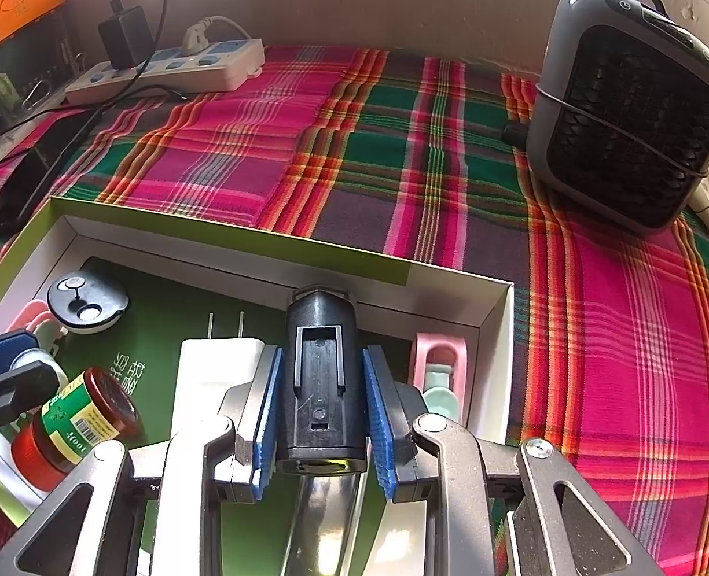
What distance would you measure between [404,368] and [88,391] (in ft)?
0.391

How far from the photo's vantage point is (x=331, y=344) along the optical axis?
112 millimetres

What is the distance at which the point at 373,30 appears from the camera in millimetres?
295

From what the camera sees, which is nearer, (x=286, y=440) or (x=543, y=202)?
(x=286, y=440)

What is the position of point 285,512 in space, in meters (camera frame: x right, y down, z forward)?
(-0.023, 0.081, 0.108)

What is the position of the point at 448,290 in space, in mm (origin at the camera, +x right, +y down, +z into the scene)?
(34, 1, 128)

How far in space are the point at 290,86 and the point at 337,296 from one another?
22.3cm

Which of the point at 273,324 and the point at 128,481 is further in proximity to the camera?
the point at 273,324

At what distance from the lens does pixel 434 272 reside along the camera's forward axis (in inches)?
4.81

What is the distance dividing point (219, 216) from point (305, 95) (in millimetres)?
140

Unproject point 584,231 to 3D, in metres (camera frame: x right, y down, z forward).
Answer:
(0.139, -0.031, 0.181)

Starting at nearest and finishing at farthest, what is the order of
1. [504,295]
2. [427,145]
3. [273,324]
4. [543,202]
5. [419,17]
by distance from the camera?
[504,295], [273,324], [543,202], [427,145], [419,17]

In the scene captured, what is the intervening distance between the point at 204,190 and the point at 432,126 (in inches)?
6.35

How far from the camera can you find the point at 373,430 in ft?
0.308

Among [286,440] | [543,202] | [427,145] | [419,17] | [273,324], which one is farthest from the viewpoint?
[419,17]

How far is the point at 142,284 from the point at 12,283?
8.8 cm

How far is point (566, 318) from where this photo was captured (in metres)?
0.151

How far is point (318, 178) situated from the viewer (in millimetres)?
198

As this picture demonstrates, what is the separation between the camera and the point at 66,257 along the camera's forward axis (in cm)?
16.5

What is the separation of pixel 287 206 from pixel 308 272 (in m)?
0.063

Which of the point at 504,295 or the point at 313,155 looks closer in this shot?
the point at 504,295

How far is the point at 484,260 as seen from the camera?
0.169 m

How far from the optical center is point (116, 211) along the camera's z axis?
0.142 m
